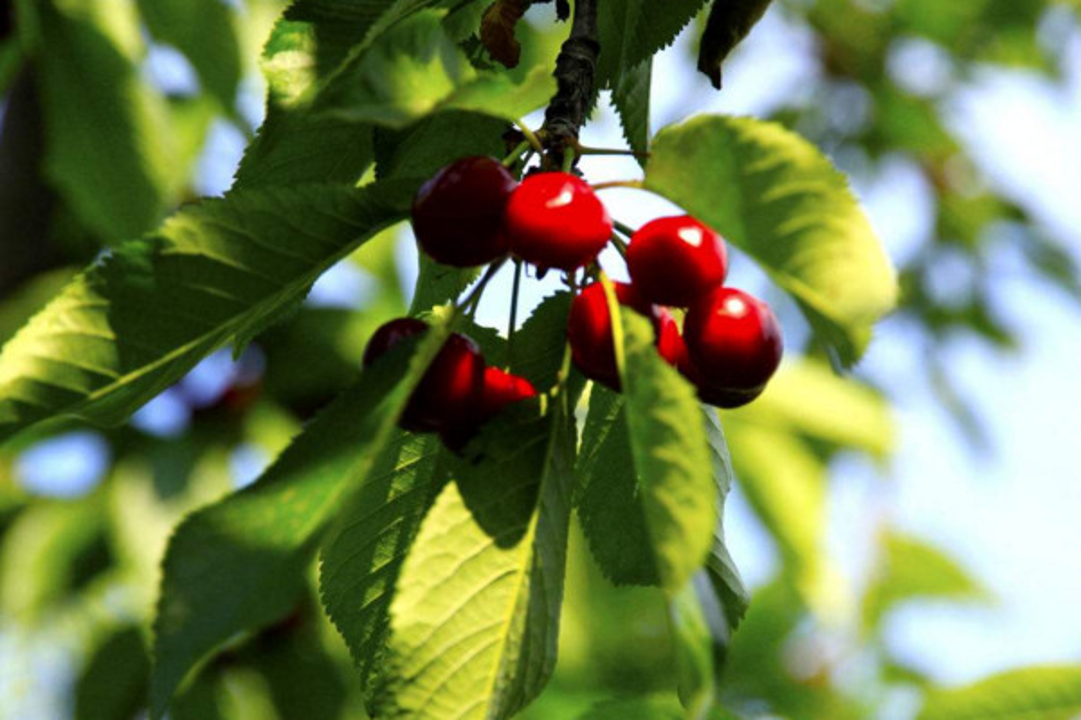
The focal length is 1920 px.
what depth is the red cherry at column 438, row 380 at
(Unit: cm) No need to be exact. Digits only. 40
What is the distance between the camera and the green leaf at column 274, row 521? (Unit: cm) No need to be exact. Digits only. 37
How much distance separates the camera from the cherry at column 730, row 346? (Unit: cm) No need to be exact. Digits only. 42
Give the depth of the small green leaf at column 667, row 454 relative to the camera. (Unit: cm) No need to be exact. Digits only. 37
